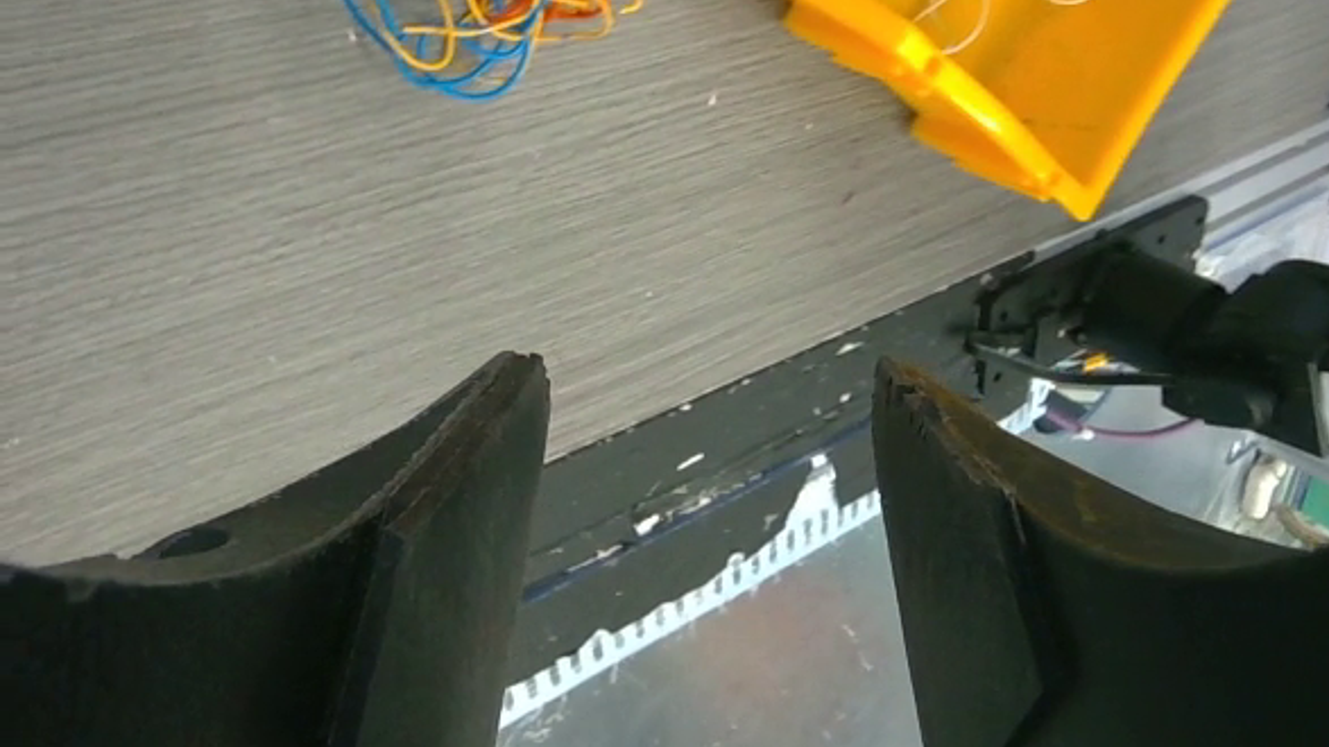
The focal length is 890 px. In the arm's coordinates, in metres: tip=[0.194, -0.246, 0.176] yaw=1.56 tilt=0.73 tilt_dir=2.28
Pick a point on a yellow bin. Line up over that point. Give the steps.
Yellow bin: at (997, 146)
Spot straight below the gripper: (413, 141)
Gap right in the picture: about 0.184 m
Gap up in the picture: about -0.013 m
Picture right, in the arm's axes = (cos(yaw), sin(yaw)) = (cos(1.56), sin(1.56)) = (0.011, 1.000)
Picture up, in the arm's axes = (-sin(yaw), cos(yaw)) = (-1.000, 0.011)
Move = gap right * picture right + gap up * picture up = 0.184 * (0.011, 1.000) + (-0.013) * (-1.000, 0.011) = (0.015, 0.184) m
New position = tip + move = (0.194, -0.246) + (0.015, 0.184) = (0.209, -0.062) m
Length of the move = sqrt(0.015^2 + 0.184^2) = 0.185 m
Lined up before moving (within 0.02 m)? 0.185 >= 0.02, so no
